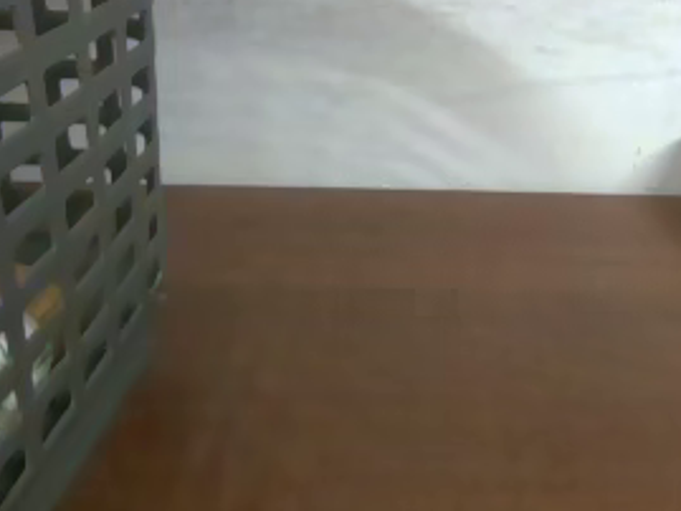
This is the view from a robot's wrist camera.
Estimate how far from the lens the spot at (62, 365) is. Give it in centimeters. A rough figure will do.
Its depth is about 34 centimeters.

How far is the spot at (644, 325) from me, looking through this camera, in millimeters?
The spot at (644, 325) sits about 442 millimeters away.

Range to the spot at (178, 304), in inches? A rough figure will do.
The spot at (178, 304) sits about 19 inches away.

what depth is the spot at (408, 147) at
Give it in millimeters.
Maybe 617 millimeters.

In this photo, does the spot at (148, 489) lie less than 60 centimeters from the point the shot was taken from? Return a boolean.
true

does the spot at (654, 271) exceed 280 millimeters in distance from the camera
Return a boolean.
true

